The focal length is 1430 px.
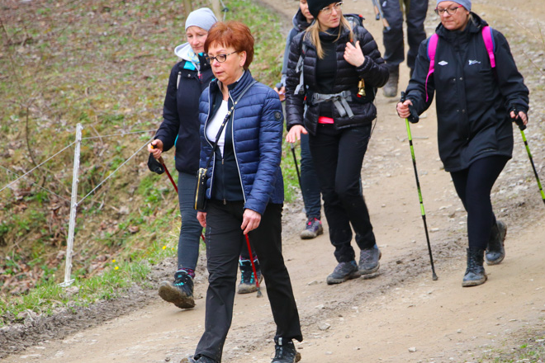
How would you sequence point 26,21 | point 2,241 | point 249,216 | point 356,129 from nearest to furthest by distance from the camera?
point 249,216
point 356,129
point 2,241
point 26,21

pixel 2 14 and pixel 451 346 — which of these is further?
pixel 2 14

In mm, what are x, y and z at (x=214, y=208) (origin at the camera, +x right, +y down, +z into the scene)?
(-376, 173, 9255)

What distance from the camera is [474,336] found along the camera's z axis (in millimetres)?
9552

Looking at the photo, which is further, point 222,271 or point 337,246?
point 337,246

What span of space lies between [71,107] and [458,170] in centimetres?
1610

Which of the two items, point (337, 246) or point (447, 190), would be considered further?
point (447, 190)

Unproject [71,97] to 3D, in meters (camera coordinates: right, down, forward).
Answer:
(-3.83, -1.59, 27.23)

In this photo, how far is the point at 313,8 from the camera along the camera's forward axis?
1132 centimetres

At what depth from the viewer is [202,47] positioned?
1166 cm

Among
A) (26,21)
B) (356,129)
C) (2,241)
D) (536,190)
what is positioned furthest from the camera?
(26,21)

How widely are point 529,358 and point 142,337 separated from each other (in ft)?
15.0

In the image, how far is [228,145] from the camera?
9090mm

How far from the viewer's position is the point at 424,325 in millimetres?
10432

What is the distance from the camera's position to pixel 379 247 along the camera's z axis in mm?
14485

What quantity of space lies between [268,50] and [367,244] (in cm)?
1422

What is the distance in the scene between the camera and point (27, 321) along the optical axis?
13.0m

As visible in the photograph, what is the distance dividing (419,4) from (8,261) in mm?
7472

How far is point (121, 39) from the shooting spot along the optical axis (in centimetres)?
3285

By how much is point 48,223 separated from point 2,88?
7583mm

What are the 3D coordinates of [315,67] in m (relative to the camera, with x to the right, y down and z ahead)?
(0.35, -0.92, 11.59)

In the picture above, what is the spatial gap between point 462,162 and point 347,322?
60.7 inches

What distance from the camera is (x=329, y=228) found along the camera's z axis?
12.5m
